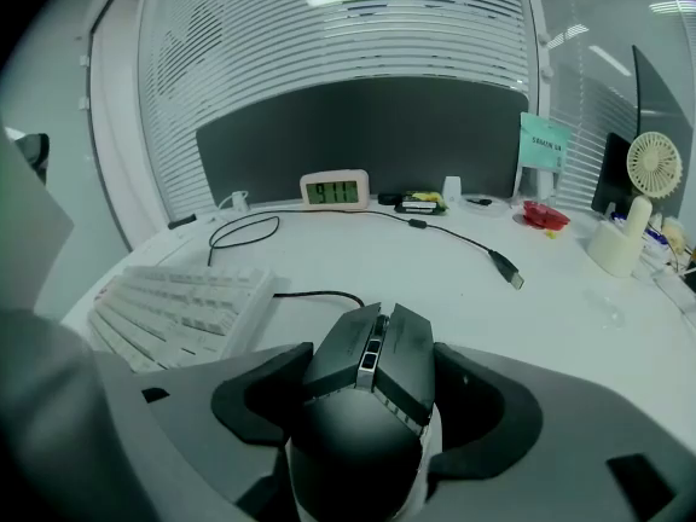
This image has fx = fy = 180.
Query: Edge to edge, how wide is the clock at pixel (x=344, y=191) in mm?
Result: roughly 74 mm
